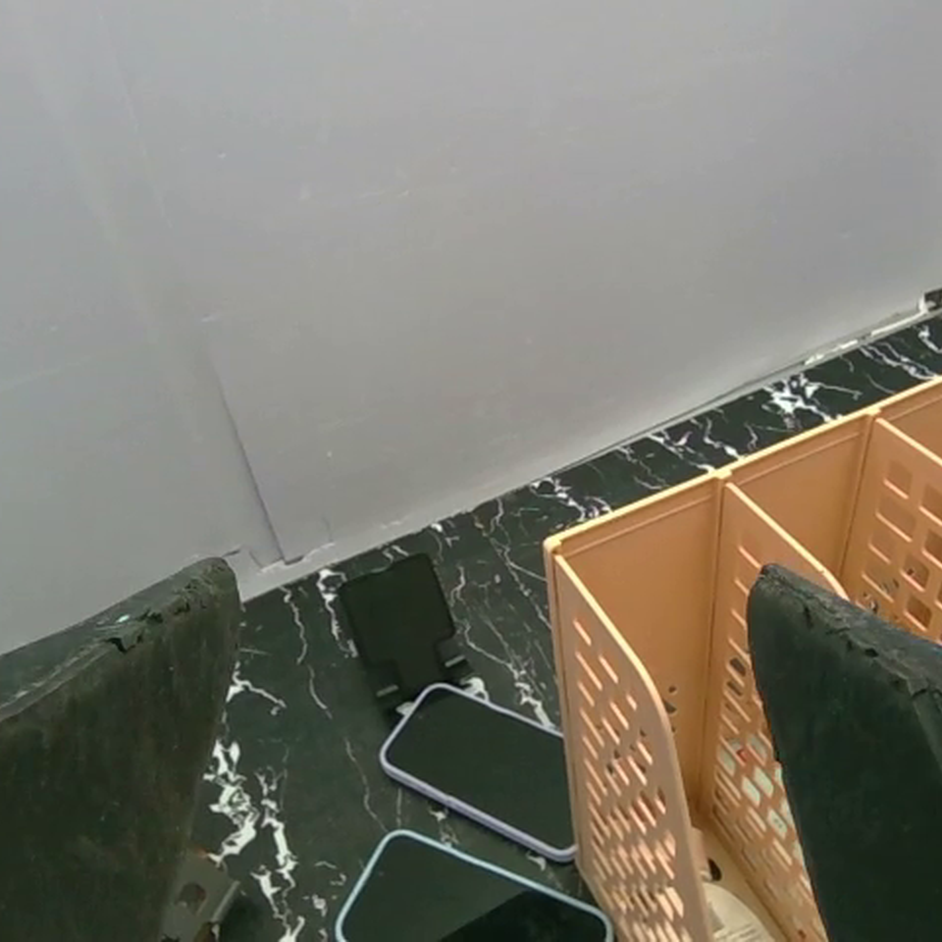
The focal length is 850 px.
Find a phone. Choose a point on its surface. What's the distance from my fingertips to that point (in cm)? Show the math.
Where the fingertips would meet: pixel (491, 580), depth ≈ 14.9 cm
Phone: pixel (470, 754), depth ≈ 56.7 cm
Forward = object depth - fingertip depth = 56.7 - 14.9 = 41.8 cm
Right of the fingertips ≈ -2.1 cm
Down from the fingertips ≈ 16.6 cm
Straight-line distance = sqrt(forward^2 + right^2 + down^2) = sqrt(41.8^2 + (-2.1)^2 + 16.6^2) = 45.0 cm
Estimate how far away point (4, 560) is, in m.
0.627
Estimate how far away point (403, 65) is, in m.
0.573
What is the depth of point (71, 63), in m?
0.490
